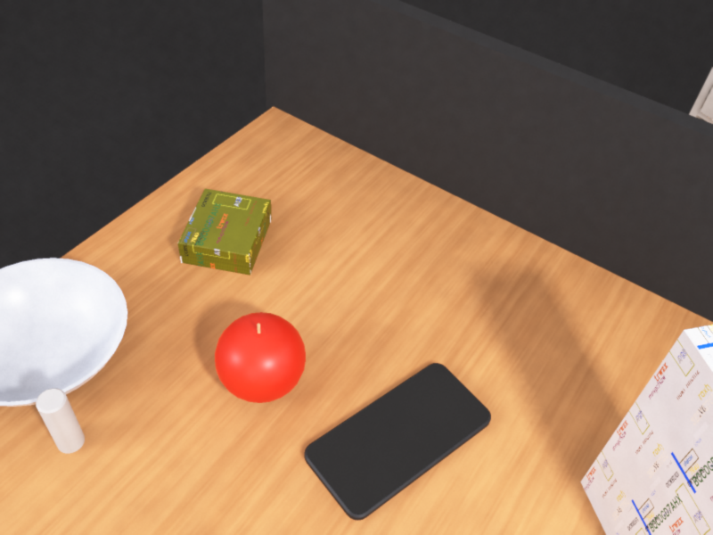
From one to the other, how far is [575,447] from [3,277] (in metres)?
0.517

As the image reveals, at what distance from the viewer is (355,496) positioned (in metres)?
0.540

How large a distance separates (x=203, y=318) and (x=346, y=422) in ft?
0.562

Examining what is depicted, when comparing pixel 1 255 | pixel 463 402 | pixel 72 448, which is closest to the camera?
pixel 72 448

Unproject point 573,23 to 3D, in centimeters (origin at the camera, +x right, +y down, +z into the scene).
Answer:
(72.2, -81.1, 234.7)

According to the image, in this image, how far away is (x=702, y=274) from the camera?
0.666 meters

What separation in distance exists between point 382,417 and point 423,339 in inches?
3.86

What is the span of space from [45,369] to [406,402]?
310 mm

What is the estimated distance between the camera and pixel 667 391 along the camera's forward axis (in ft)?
1.449

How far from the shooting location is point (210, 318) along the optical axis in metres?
0.655

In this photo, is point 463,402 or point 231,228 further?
point 231,228

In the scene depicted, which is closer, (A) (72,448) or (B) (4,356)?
(A) (72,448)

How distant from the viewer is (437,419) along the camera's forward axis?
59.0 centimetres

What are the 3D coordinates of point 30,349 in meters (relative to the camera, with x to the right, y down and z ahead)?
(-0.284, 0.072, 0.614)

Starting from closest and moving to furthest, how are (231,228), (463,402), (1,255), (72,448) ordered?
(72,448) < (463,402) < (231,228) < (1,255)

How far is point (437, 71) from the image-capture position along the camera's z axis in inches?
27.74

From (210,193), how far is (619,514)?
0.476 metres

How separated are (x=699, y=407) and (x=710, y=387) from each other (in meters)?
0.019

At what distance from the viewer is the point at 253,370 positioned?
1.809ft

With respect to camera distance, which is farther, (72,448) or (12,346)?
(12,346)

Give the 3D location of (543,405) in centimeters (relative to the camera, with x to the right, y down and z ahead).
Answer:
(16.3, 12.0, 61.5)

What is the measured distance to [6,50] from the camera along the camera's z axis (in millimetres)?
2028

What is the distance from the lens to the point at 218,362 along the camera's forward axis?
56.7 centimetres
